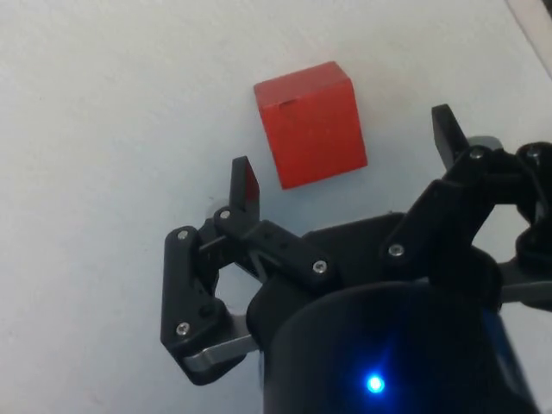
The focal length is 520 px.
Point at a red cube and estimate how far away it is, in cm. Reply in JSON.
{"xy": [310, 122], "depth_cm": 27.5}
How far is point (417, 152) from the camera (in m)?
0.343
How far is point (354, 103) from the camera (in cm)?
27.3
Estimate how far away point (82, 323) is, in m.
0.377
